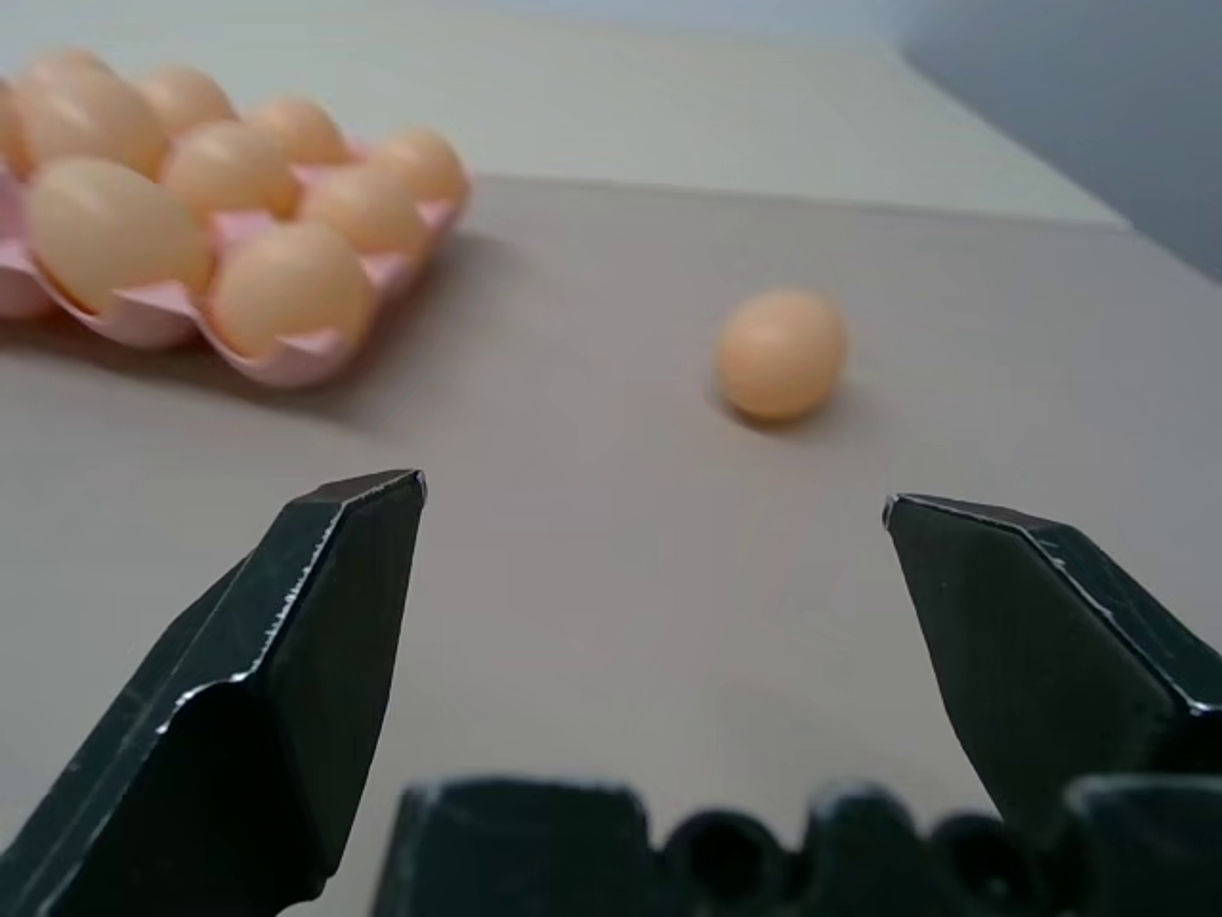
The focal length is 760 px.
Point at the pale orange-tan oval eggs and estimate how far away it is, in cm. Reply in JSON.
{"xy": [781, 354], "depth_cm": 22.9}
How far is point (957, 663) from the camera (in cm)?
8.5
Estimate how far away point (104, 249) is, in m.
0.21
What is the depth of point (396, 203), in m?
0.25
